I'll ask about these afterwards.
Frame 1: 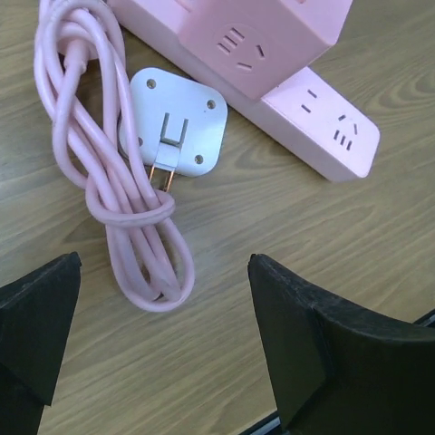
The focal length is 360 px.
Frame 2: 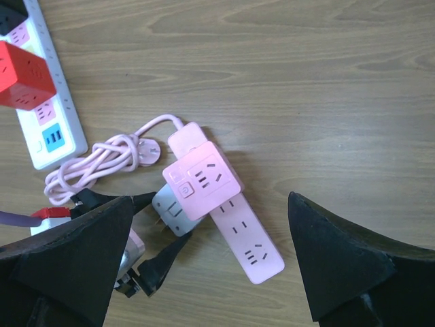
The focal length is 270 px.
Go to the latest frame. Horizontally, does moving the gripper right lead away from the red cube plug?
yes
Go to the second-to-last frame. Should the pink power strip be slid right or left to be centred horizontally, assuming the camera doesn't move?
left
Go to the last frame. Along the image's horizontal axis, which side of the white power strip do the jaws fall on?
right
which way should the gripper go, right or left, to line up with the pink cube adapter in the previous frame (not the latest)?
right
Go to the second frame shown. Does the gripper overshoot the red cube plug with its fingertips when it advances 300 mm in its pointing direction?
yes
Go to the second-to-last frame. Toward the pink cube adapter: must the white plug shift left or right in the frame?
right
